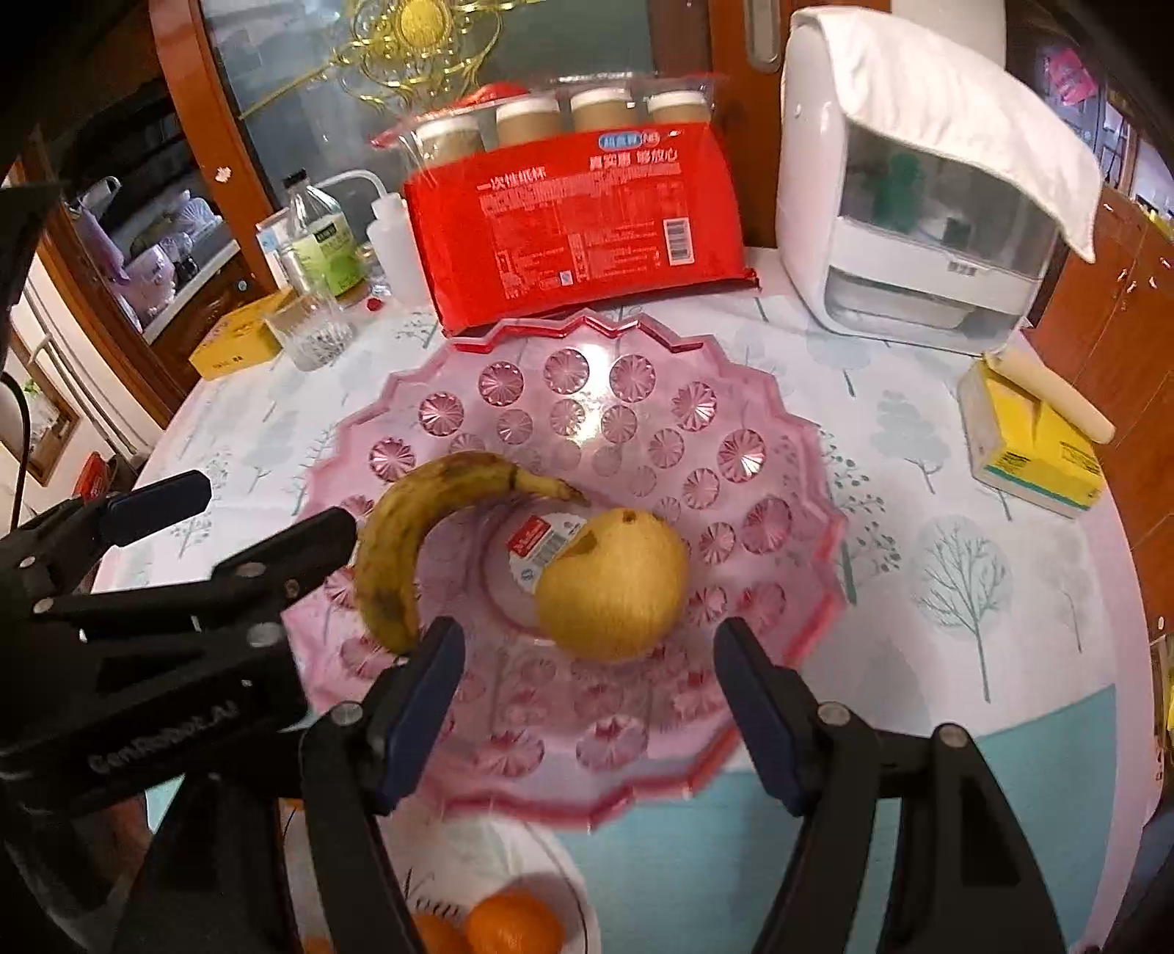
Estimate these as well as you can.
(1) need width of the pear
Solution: 7.1 cm
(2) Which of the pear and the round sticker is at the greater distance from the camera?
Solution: The round sticker
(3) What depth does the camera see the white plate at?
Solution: 17.5 cm
